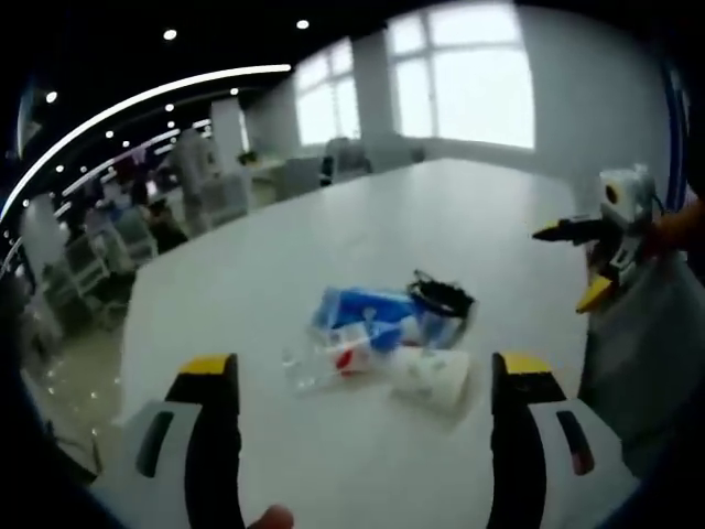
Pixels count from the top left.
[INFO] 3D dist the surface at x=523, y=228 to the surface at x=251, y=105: 22.7 ft
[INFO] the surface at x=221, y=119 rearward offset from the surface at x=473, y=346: 12.2 ft
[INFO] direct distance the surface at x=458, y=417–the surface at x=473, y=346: 0.4 ft
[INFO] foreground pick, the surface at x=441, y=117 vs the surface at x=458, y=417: the surface at x=458, y=417
